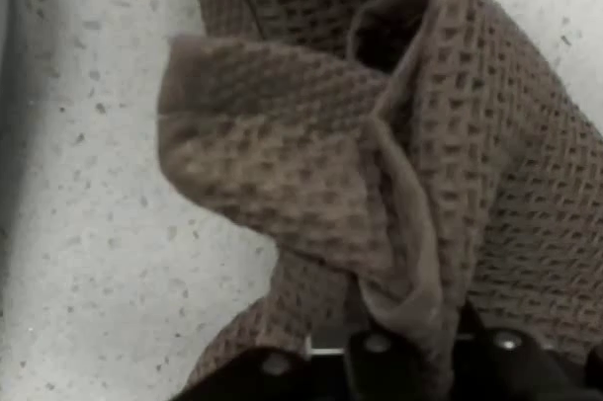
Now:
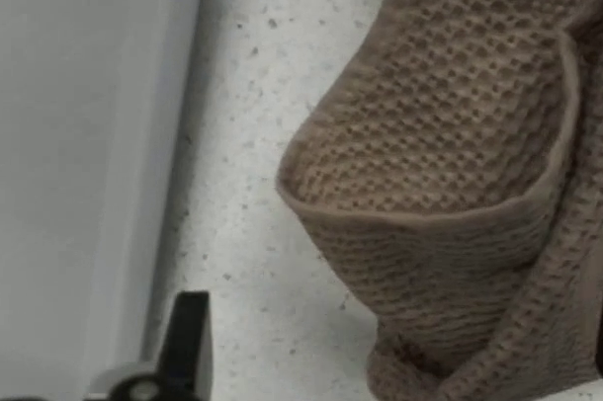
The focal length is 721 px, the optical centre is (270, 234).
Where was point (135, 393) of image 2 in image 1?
on the gripper
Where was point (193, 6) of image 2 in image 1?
out of view
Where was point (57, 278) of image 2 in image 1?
out of view
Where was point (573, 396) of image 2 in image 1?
out of view
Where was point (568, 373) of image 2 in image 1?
out of view
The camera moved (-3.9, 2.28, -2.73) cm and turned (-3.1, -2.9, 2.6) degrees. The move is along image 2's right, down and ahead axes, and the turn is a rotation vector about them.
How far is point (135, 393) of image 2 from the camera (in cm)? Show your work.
In image 1: it moves with the camera, so can't triangulate
Depth: about 11.1 cm
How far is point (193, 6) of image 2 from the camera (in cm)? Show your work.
In image 1: out of view, so can't triangulate
Depth: about 20.3 cm
